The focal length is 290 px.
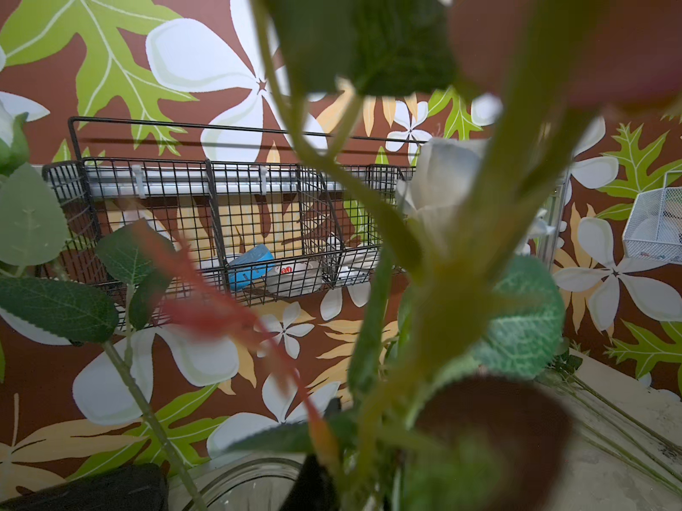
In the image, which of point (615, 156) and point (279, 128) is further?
point (615, 156)

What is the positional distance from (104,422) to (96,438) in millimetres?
22

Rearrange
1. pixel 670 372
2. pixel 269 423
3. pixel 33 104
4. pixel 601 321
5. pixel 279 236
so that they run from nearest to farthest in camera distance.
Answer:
pixel 33 104 → pixel 279 236 → pixel 269 423 → pixel 670 372 → pixel 601 321

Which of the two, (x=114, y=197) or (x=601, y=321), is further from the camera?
(x=601, y=321)

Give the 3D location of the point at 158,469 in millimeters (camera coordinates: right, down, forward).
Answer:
(-222, 246, 372)

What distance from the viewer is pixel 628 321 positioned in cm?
61.1

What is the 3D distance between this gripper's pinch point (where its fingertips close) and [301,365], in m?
0.436

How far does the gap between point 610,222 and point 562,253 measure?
12.9cm

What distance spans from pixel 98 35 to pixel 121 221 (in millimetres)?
174

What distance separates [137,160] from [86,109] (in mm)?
71

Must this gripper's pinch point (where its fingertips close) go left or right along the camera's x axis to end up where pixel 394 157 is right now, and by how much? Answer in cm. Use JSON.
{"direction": "right", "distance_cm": 8.4}

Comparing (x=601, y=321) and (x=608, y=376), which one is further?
(x=601, y=321)

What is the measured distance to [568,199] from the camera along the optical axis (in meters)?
0.693

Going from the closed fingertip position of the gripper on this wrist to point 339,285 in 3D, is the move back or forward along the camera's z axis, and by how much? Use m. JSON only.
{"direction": "forward", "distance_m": 0.237}

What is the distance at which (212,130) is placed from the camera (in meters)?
0.359

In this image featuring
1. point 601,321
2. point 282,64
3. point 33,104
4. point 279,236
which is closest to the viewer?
point 282,64

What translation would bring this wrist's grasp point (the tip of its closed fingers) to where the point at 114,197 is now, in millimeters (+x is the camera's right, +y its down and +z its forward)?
(-241, -106, 219)

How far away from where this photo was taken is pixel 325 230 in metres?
0.458

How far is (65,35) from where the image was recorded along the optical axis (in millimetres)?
290

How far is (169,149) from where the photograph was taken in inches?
13.61

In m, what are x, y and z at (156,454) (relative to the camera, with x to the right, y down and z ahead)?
(-0.261, 0.266, 0.432)

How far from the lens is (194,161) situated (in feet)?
1.096

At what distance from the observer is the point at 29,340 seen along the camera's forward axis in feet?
1.120

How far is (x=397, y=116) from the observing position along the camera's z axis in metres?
0.462

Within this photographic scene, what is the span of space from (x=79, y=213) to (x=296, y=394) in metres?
0.388

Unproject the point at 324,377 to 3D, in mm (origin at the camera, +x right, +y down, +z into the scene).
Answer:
(-29, 210, 533)

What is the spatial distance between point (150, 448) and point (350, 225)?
16.39 inches
